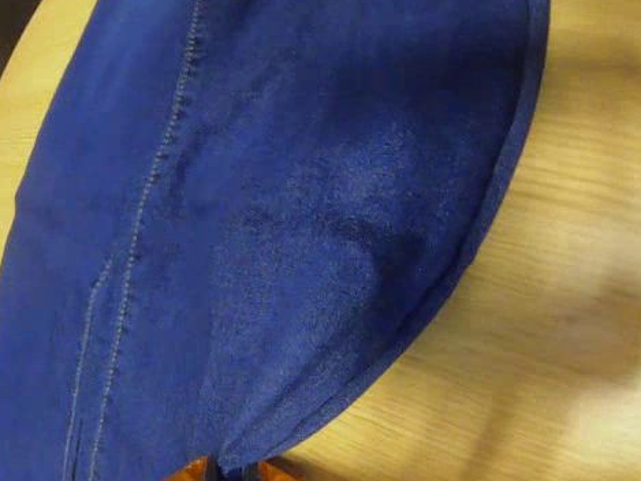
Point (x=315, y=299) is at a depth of 0.152 metres.
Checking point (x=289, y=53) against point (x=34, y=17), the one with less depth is point (x=289, y=53).
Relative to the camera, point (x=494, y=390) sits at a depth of 0.119 metres.
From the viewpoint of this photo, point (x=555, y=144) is 0.124 metres away.
